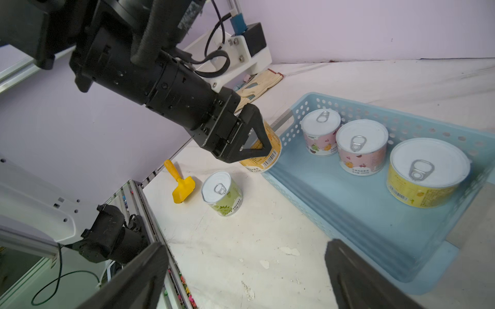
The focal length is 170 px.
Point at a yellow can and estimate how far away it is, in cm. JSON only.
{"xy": [428, 169], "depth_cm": 22.8}
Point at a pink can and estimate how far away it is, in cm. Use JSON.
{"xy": [361, 135], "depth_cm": 29.9}
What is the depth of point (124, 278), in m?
0.07
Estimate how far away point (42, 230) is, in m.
0.29
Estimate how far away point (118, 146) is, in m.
0.61
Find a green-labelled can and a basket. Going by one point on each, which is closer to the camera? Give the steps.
Green-labelled can: at (220, 190), depth ≈ 36.4 cm
Basket: at (396, 234), depth ≈ 24.9 cm
Depths: 24.9 < 36.4
Answer: basket
